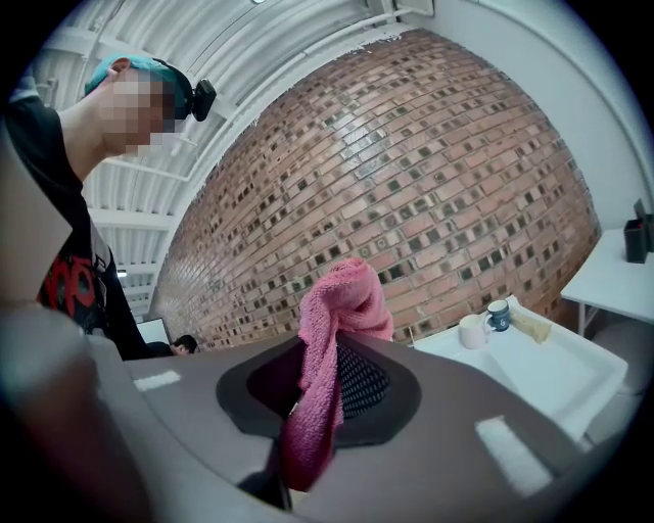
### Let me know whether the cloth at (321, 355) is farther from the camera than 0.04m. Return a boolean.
true

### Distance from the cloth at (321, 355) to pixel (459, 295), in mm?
The distance is about 627mm.

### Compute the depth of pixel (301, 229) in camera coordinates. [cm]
71.6cm, roughly.

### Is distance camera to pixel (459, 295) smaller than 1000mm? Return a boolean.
true

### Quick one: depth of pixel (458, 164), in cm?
Approximately 43.7cm.

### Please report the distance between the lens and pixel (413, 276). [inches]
That's 21.0in.

